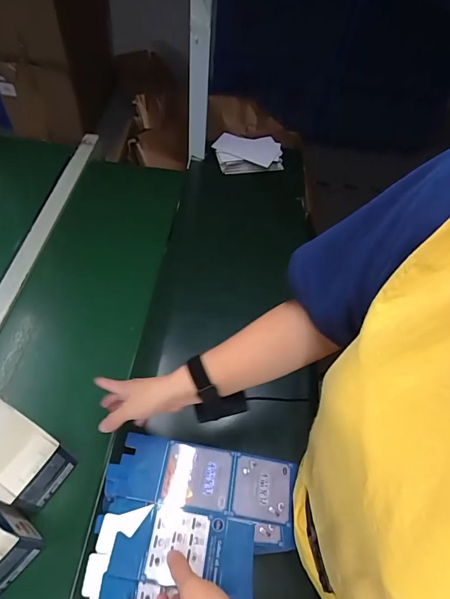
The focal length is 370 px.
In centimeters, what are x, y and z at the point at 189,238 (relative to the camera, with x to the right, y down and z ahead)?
(-10.7, -17.8, 112.5)

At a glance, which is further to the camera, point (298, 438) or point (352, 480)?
point (298, 438)

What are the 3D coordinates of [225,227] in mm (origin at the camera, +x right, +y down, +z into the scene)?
(-1, -216, 1151)

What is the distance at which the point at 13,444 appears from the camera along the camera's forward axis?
48.5 cm

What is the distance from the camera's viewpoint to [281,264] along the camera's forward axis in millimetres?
1351

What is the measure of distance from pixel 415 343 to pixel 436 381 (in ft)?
0.081

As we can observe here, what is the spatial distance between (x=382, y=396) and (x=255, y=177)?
2.879ft

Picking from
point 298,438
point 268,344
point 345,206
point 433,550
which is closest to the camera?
point 433,550

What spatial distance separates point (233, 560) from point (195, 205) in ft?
2.707

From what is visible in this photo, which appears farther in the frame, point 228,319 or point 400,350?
point 228,319

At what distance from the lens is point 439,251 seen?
0.228m

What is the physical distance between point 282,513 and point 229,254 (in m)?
0.901

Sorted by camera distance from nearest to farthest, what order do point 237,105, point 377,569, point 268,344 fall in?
point 377,569
point 268,344
point 237,105

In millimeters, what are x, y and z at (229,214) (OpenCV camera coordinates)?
(13, -245, 1113)

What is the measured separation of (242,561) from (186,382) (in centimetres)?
21.9

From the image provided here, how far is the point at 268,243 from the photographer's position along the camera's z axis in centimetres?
127.1

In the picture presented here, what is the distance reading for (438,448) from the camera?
20.0cm

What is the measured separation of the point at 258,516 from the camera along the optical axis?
449mm

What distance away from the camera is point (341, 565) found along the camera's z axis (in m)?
0.279

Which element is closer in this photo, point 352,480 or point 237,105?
point 352,480

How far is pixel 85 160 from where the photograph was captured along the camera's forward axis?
0.937 m

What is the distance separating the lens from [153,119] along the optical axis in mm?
1077

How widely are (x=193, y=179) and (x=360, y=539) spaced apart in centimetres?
85.3
